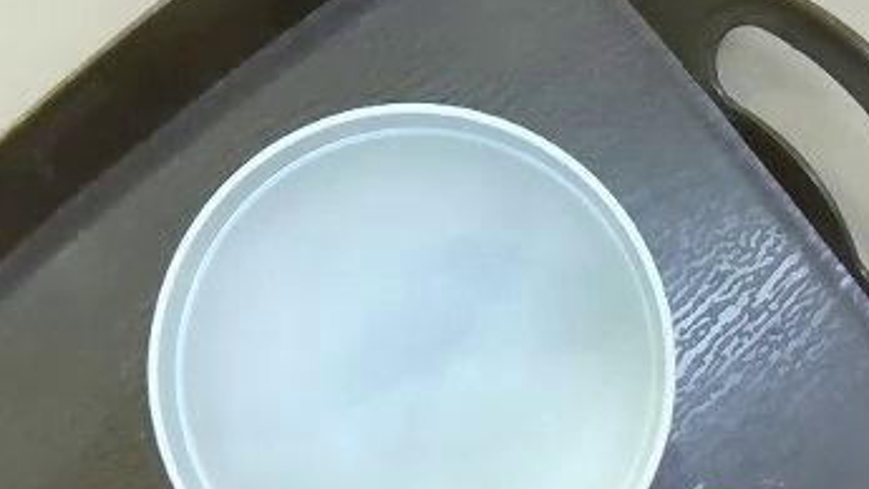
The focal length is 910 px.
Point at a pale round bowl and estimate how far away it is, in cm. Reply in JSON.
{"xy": [409, 366], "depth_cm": 23.4}
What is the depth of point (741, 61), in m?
0.253
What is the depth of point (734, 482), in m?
0.235
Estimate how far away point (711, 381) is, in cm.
24.0
